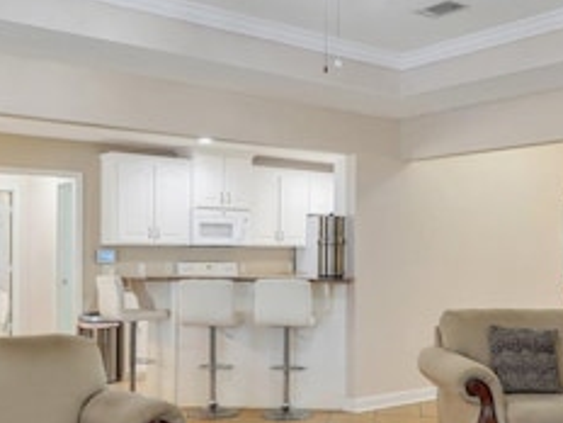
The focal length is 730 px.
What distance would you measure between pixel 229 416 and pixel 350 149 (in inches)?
95.3

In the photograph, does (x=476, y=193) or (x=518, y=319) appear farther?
(x=476, y=193)

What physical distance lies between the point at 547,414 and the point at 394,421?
78.9 inches

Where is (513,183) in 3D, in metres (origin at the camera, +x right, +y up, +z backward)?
(2.30, 0.26, -7.02)

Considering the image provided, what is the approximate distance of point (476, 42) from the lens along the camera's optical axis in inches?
190

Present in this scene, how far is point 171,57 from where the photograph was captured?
4.47 metres

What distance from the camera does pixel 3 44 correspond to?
4.30m

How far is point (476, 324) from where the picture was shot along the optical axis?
4.62m

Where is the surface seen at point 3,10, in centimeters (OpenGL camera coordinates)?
(-137, 98, -387)

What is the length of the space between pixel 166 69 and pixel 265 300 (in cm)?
202

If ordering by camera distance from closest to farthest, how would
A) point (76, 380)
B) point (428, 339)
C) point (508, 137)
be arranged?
point (76, 380), point (508, 137), point (428, 339)

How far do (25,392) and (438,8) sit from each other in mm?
3051

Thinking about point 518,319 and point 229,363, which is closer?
point 518,319

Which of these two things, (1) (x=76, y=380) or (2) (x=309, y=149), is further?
(2) (x=309, y=149)

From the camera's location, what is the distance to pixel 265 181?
861 centimetres

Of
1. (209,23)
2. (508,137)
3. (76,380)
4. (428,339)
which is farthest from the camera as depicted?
(428,339)

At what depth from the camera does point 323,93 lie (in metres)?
5.32

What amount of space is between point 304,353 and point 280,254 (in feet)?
9.69

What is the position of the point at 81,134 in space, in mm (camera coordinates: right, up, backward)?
(-1987, 738, -7646)

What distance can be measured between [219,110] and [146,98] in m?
0.56

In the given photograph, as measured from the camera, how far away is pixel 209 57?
455cm

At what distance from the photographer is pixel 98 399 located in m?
3.43

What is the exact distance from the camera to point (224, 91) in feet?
17.4
